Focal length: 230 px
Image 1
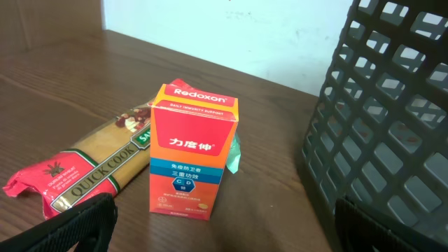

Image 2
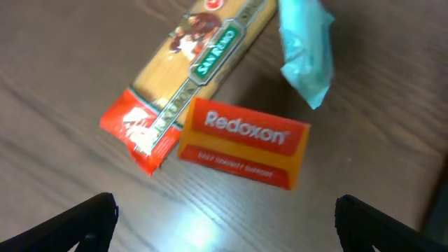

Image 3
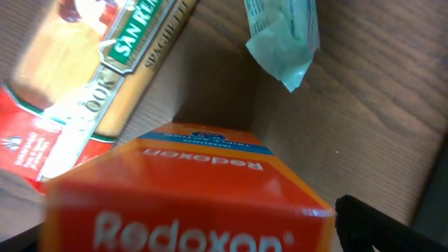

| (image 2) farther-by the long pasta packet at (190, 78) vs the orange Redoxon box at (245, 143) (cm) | 12.5 |
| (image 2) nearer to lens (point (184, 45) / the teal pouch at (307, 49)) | teal pouch at (307, 49) |
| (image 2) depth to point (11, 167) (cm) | 30.5 |
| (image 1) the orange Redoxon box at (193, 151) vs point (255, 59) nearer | orange Redoxon box at (193, 151) |
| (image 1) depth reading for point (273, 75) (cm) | 61.0 |
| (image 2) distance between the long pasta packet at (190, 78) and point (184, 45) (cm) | 3.7 |
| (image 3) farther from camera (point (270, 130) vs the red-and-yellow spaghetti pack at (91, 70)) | point (270, 130) |
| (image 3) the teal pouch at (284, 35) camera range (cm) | 12.9 |
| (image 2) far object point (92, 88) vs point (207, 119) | point (92, 88) |
